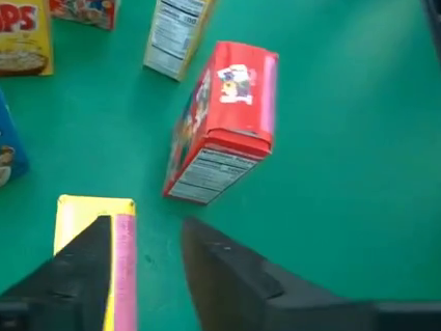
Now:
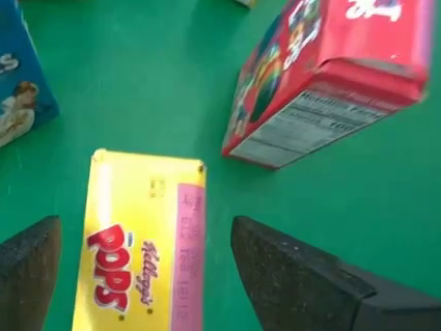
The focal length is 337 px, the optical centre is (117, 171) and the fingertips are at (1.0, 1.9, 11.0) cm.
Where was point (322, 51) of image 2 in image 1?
[207, 123]
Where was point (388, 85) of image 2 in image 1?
[251, 144]
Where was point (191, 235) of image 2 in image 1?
[126, 246]
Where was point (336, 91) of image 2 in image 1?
[221, 148]
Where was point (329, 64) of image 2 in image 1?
[212, 132]
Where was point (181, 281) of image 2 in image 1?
[120, 277]
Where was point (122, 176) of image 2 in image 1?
[80, 212]
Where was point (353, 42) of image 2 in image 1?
[225, 117]
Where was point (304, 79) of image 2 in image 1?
[201, 141]
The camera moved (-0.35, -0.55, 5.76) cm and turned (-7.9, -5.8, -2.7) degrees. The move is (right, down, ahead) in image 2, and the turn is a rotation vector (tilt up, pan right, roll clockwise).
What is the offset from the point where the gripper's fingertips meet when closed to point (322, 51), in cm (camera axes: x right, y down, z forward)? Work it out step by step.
Same point in image 1: (207, 123)
Lens distortion: small
Corrected for the turn = (207, 123) rotated by (7.9, 5.8, 2.7) degrees = (252, 77)
Disparity in x = 252 - 322 = -70 px
Pixels from centre = 252 - 117 = 135 px
Depth = (focal length * move right - pixels from centre * move ahead) / disparity = (337 * (-0.35) - 135 * 5.76) / (-70) = (-117.95 - 777.6) / (-70) = -895.55 / (-70) = 12.8 cm
Right of the camera = (x - centre x) * depth / focal length = (322 - 117) * 12.8 / 337 = 7.8 cm
Down from the camera = (y - centre y) * depth / focal length = (51 - 171) * 12.8 / 337 = -4.6 cm
From the fingertips = (right, down, depth) - fingertips = (7.8, -4.6, 12.8) - (1.0, 1.9, 11.0) = (6.8, -6.5, 1.8) cm
If I closed now, would that point be between the fingertips? no
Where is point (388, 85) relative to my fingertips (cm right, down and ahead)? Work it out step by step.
Same point in image 1: (251, 144)
Lens distortion: small
Corrected for the turn = (251, 144) rotated by (7.9, 5.8, 2.7) degrees = (298, 102)
Disparity in x = 298 - 388 = -90 px
Pixels from centre = 298 - 117 = 181 px
Depth = (focal length * move right - pixels from centre * move ahead) / disparity = (337 * (-0.35) - 181 * 5.76) / (-90) = (-117.95 - 1042.56) / (-90) = -1160.51 / (-90) = 12.9 cm
Right of the camera = (x - centre x) * depth / focal length = (388 - 117) * 12.9 / 337 = 10.4 cm
Down from the camera = (y - centre y) * depth / focal length = (85 - 171) * 12.9 / 337 = -3.3 cm
From the fingertips = (right, down, depth) - fingertips = (10.4, -3.3, 12.9) - (1.0, 1.9, 11.0) = (9.4, -5.2, 1.9) cm
If I closed now, would that point be between the fingertips? no
